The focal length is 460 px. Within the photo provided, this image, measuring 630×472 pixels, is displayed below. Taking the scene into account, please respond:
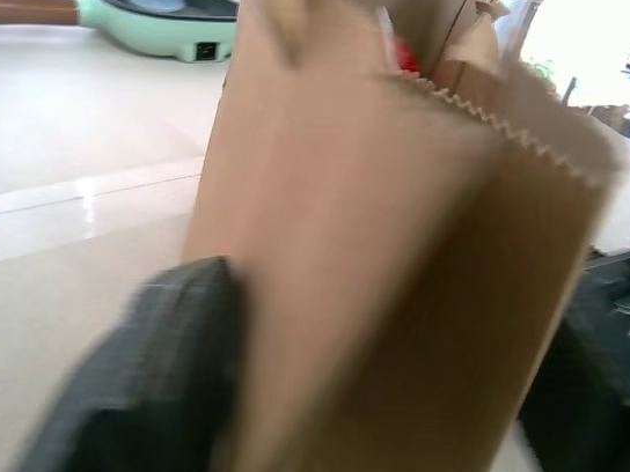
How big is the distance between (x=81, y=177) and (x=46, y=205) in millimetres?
34

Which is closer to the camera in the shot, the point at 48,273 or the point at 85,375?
the point at 85,375

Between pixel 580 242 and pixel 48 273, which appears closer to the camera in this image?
pixel 580 242

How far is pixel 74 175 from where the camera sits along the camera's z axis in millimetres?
267

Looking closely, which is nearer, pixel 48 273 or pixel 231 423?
pixel 231 423

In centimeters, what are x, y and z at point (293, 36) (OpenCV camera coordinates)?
(-0.4, -3.9, 8.9)

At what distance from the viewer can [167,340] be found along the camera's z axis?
0.199ft

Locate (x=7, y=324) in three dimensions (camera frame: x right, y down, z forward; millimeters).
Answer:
(-116, 34, 169)

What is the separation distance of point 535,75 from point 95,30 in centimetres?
57.8

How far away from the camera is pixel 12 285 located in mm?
187

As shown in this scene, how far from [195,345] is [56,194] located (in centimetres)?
22.7

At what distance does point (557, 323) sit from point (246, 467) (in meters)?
0.05

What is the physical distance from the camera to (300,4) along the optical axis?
8.5cm

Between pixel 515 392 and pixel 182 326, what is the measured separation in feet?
0.15

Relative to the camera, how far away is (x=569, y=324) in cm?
6.4

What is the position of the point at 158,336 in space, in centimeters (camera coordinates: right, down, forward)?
(-2.1, 1.4, 6.1)

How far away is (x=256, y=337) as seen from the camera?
78 mm

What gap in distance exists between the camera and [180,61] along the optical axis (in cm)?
49.4

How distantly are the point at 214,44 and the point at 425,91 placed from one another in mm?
493

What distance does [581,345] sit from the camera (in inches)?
2.43

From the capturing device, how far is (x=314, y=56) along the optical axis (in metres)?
0.08
